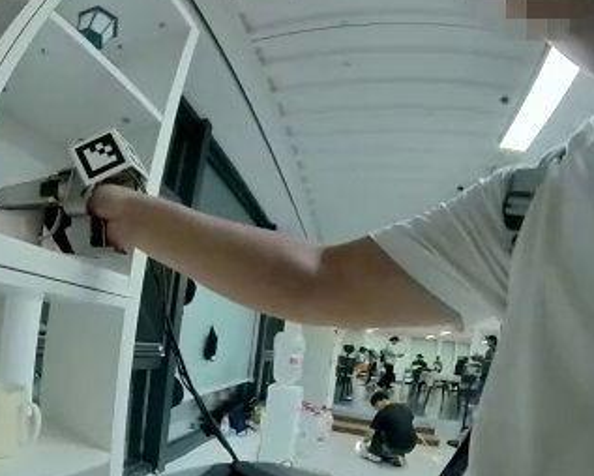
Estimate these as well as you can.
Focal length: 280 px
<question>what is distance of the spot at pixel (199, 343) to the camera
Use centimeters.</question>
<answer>179.6 cm.</answer>
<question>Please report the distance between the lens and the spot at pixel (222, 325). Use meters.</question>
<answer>2.174 m.</answer>
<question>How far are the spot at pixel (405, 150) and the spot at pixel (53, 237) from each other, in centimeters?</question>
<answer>268.7 cm.</answer>
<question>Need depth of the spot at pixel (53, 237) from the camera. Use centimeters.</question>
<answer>30.9 cm.</answer>
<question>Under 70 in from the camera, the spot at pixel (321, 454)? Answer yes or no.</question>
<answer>No.</answer>
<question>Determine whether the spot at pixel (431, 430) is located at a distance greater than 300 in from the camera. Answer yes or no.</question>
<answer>No.</answer>
